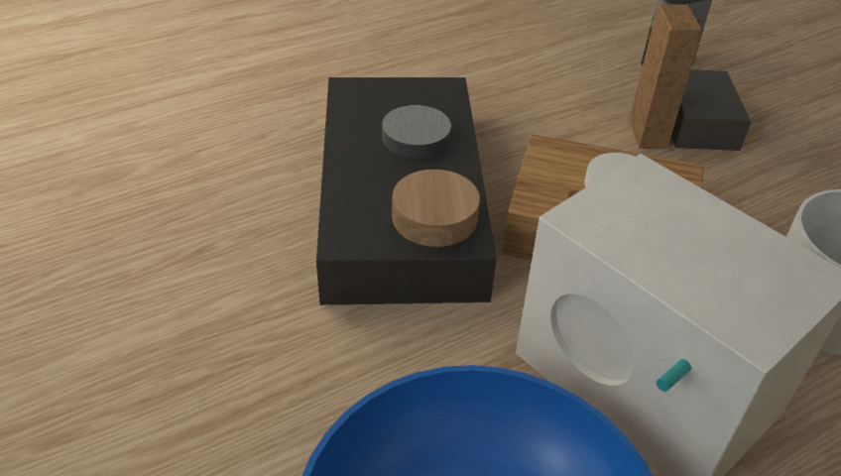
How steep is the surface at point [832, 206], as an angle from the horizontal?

89 deg

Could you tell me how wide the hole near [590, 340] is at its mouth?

4.7 cm

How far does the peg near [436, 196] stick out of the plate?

1.5 cm

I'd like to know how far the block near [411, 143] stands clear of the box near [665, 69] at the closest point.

11.7 cm

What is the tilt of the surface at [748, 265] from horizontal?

0 deg

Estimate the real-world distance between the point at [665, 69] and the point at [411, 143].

17.1 cm

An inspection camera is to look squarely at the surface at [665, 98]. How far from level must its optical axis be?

0 deg

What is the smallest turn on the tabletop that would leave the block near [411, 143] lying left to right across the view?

87 deg

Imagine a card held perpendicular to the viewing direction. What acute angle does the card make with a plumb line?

43 deg

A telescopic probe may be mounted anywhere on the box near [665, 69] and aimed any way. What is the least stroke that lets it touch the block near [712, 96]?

0.5 cm

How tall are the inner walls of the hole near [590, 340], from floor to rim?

0.4 cm

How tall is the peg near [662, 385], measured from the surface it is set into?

1.5 cm

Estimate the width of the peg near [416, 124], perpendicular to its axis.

4.2 cm

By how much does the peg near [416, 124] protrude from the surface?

1.0 cm

